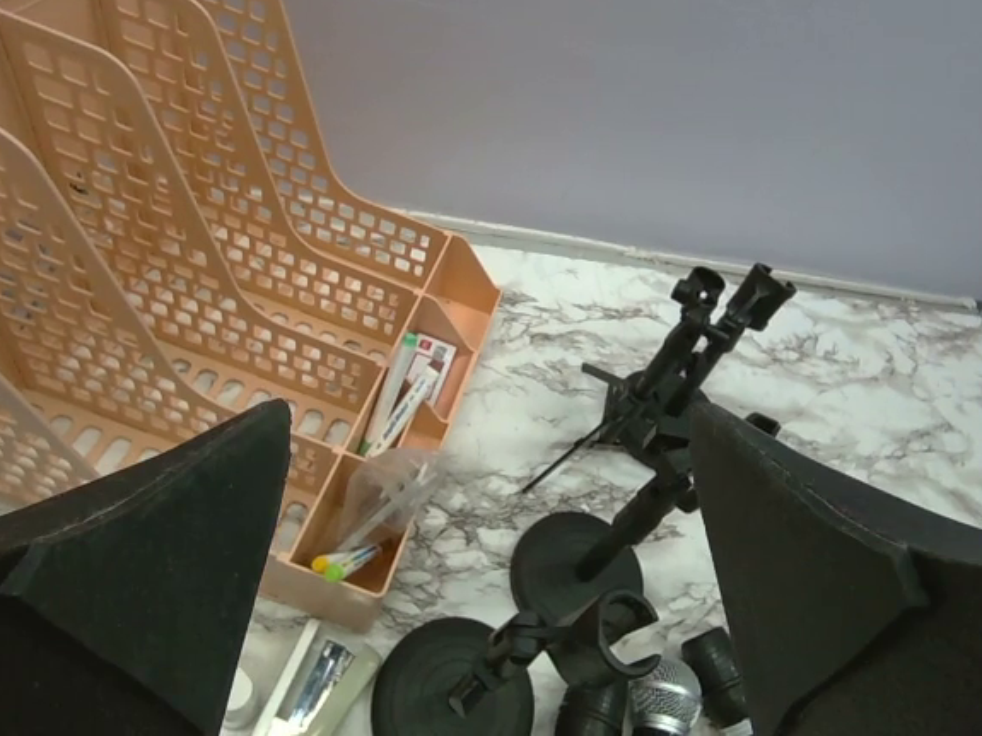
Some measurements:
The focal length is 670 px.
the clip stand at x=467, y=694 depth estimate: 13.4 inches
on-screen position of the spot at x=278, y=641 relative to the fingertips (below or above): below
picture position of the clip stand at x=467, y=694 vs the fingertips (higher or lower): lower
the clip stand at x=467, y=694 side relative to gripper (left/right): left
